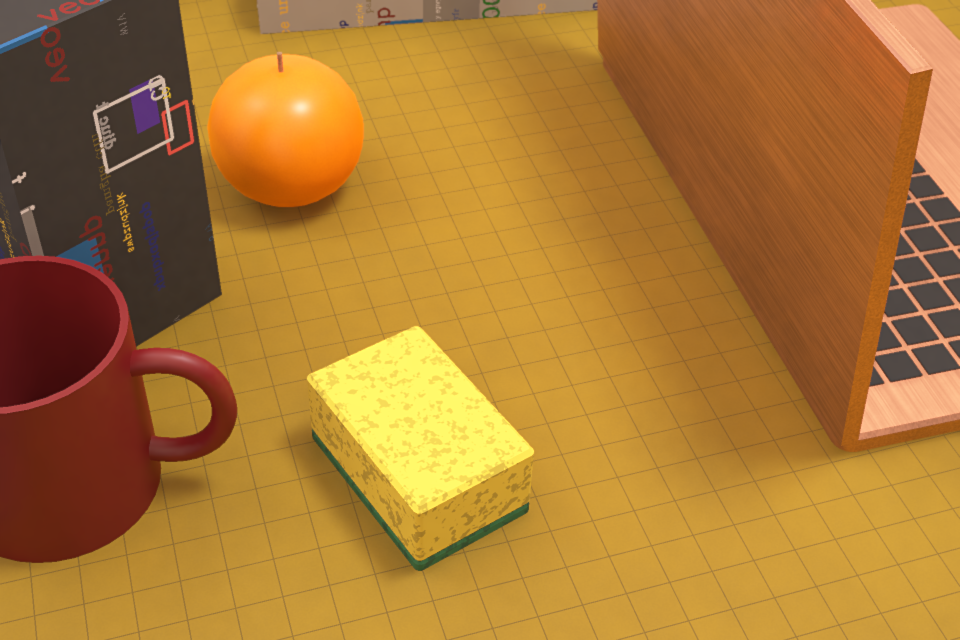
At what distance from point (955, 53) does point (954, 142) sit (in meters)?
0.09

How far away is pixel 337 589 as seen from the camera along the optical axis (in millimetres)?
519

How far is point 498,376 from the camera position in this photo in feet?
1.98

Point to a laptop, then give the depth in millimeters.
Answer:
(817, 186), 524 millimeters

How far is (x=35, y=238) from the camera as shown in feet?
1.74

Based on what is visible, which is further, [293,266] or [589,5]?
[589,5]

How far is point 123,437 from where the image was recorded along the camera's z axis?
1.665ft

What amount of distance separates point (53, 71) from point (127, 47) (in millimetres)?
33

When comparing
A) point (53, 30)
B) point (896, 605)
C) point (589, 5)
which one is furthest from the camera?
point (589, 5)

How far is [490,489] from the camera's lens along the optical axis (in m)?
0.52

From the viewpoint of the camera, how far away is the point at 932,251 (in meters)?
0.66

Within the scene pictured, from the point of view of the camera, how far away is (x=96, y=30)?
502 mm

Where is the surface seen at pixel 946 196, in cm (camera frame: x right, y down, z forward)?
(24.1, -6.4, 68.7)

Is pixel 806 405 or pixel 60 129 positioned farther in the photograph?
pixel 806 405

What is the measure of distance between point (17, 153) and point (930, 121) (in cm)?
48.5

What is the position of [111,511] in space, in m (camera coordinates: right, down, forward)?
(-0.145, 0.075, 0.522)

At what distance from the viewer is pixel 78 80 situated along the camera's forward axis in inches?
19.98

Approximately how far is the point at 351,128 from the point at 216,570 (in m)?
0.24
